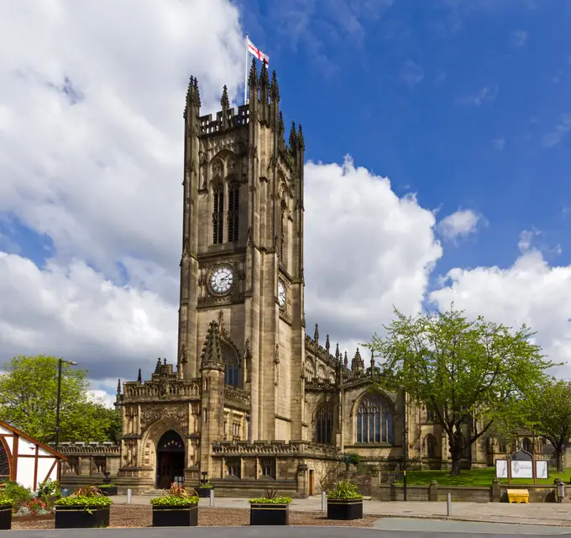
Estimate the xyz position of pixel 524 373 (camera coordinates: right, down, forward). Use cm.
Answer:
(1682, 736, 4869)

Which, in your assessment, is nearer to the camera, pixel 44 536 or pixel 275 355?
pixel 44 536

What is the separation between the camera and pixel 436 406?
163 ft

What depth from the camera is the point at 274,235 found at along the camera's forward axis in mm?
65188

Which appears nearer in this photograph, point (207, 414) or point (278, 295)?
point (207, 414)

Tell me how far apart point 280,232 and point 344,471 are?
1030 inches

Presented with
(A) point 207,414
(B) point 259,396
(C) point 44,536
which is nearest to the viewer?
(C) point 44,536

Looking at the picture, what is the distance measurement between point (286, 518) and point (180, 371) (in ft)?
125

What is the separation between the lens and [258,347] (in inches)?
2378

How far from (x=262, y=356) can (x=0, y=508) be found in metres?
39.4

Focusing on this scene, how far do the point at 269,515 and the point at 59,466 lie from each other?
629 inches

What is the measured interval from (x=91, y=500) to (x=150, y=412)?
27.8 metres

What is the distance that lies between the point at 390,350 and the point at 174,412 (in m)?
16.9

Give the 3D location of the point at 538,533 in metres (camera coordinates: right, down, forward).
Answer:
(7.94, 8.28, 21.69)

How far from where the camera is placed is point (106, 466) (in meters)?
50.4

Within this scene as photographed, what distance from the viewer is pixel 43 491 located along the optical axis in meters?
30.3

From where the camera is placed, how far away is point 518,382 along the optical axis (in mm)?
48812

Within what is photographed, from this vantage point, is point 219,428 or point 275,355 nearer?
point 219,428

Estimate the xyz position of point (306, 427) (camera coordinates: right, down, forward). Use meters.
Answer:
(2.07, 15.28, 66.75)

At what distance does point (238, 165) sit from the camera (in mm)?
67438

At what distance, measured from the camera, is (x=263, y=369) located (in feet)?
198

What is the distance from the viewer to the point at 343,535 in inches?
790

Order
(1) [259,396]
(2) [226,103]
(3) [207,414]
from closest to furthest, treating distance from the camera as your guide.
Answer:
(3) [207,414] < (1) [259,396] < (2) [226,103]
